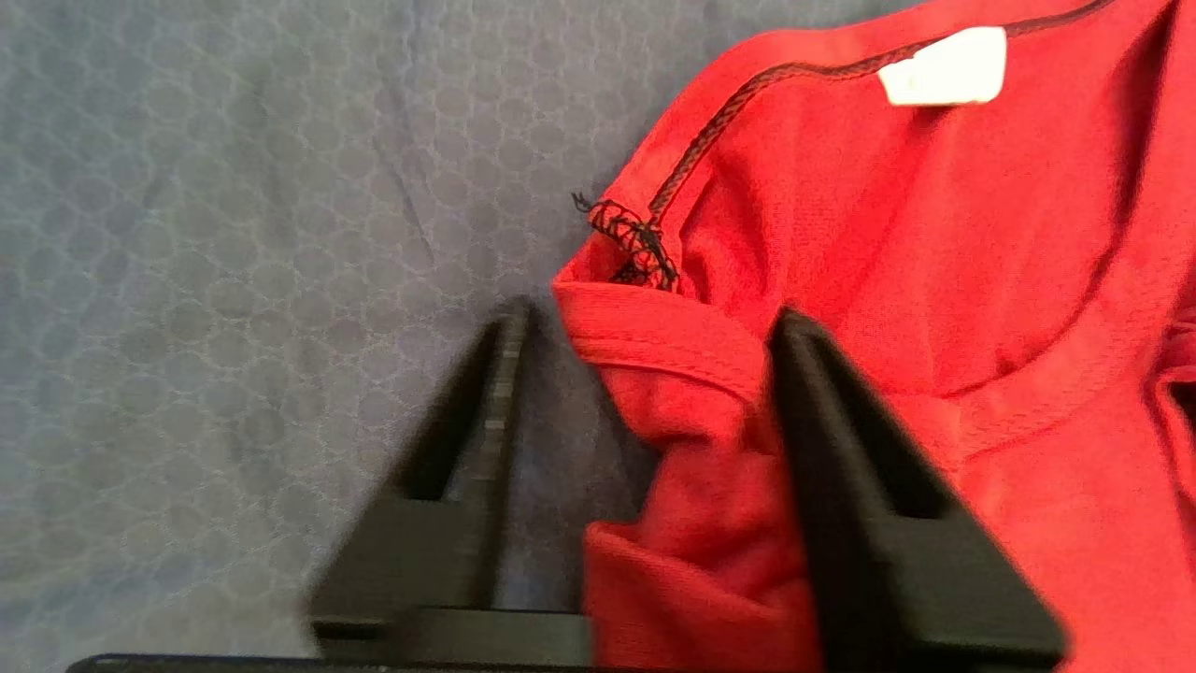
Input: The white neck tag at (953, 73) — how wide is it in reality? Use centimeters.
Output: roughly 1.1 cm
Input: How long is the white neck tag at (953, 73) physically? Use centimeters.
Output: Probably 2.3 cm.
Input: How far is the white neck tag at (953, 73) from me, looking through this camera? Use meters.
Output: 0.107 m from the camera.
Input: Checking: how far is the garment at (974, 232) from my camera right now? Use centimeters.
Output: 11.5 cm, roughly.
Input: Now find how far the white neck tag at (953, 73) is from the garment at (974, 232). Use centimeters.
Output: My estimate is 2.9 cm.
